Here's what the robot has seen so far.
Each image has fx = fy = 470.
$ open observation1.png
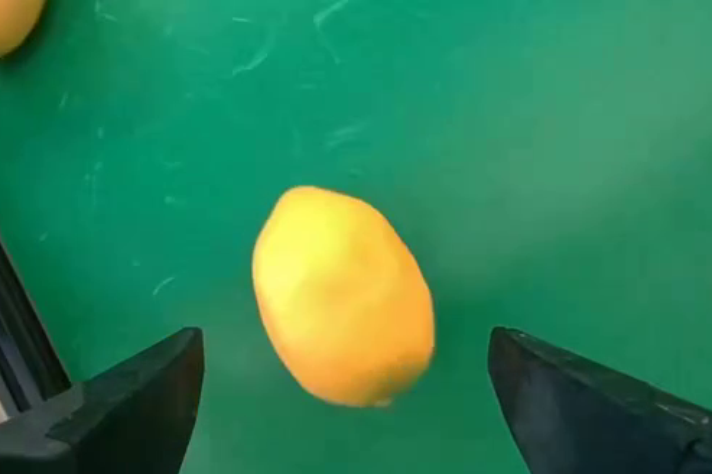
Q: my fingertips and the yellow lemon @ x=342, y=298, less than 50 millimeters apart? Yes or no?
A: yes
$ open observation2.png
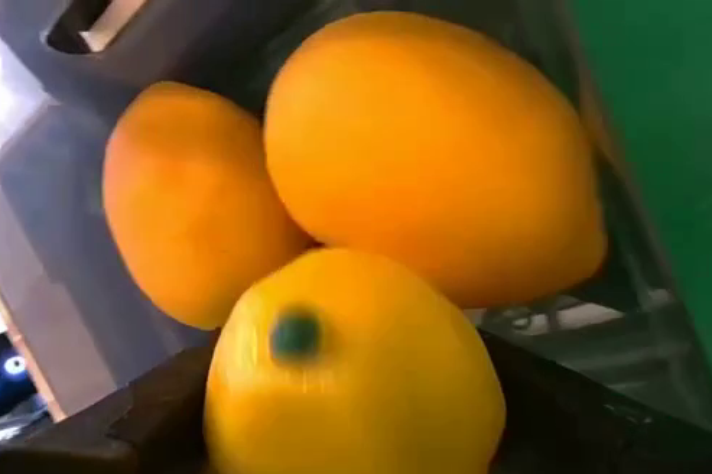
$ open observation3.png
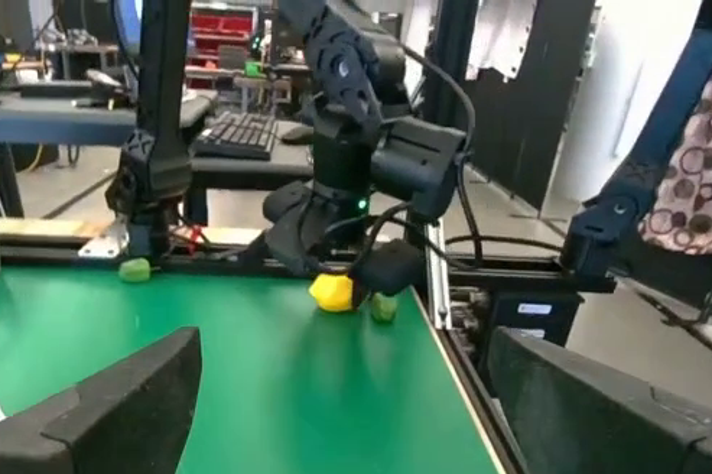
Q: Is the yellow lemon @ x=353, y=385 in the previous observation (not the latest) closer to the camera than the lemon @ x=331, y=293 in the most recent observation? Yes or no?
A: yes
